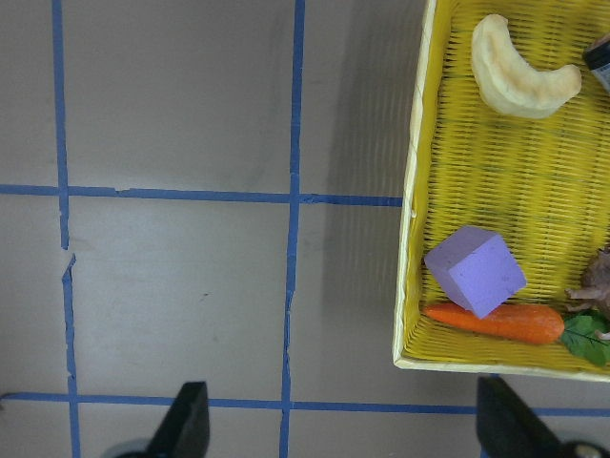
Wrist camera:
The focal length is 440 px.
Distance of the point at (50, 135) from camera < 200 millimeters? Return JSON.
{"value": false}
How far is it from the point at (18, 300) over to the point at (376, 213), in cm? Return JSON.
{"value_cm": 41.6}
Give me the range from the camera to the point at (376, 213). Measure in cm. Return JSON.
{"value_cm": 48.5}
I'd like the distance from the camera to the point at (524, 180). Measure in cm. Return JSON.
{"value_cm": 47.1}
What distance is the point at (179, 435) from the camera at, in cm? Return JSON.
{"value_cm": 11.4}
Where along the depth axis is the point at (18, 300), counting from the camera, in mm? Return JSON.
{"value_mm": 502}
